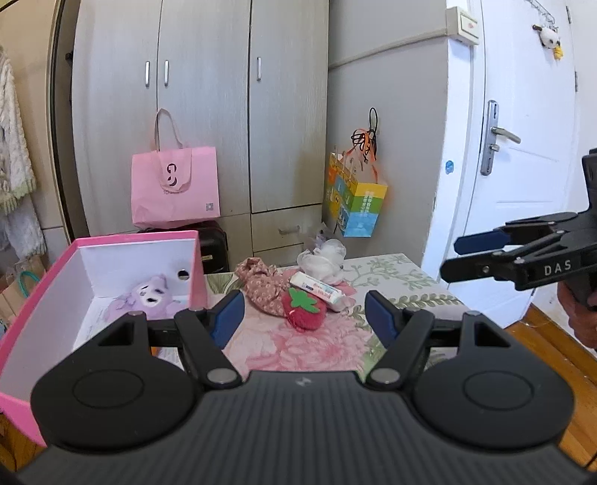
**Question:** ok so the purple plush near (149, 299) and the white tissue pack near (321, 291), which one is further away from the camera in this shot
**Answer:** the white tissue pack

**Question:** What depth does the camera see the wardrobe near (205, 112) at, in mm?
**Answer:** 943 mm

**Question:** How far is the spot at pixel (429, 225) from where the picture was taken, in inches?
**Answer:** 27.7 in

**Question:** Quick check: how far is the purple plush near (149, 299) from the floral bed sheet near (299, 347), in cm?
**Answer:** 20.2 cm

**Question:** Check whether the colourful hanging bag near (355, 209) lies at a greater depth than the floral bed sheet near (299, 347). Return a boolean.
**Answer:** true

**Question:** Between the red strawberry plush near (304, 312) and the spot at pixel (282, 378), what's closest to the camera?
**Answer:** the spot at pixel (282, 378)

